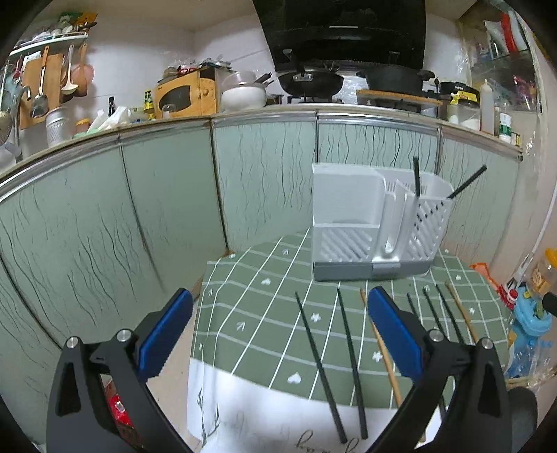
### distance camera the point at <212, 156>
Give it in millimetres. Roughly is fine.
872

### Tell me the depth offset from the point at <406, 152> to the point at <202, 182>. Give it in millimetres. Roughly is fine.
236

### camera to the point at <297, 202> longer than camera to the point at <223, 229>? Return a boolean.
false

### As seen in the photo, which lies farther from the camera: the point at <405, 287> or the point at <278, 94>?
point at <278, 94>

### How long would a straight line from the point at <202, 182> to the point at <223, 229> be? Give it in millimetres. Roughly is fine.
290

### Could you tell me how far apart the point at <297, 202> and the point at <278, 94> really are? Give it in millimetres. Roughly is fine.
686

